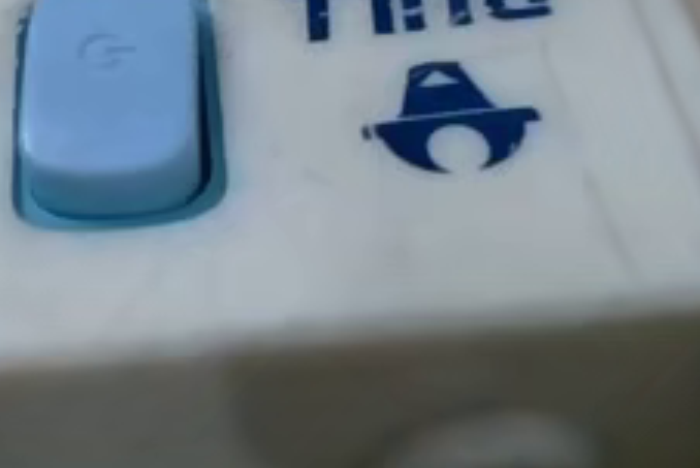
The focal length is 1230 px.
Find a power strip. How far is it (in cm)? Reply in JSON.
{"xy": [484, 261], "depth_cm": 6.7}
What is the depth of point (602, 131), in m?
0.07
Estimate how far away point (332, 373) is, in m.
0.07
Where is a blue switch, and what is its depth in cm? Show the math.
Pixel: (106, 125)
Edges: (20, 92), (199, 92)
Span in the image = 199 - 20 = 179 px
Real span ≈ 1.1 cm
Depth = focal length * real span / span in the image = 1230 * 1.1 / 179 = 7.6 cm
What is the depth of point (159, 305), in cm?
6.7
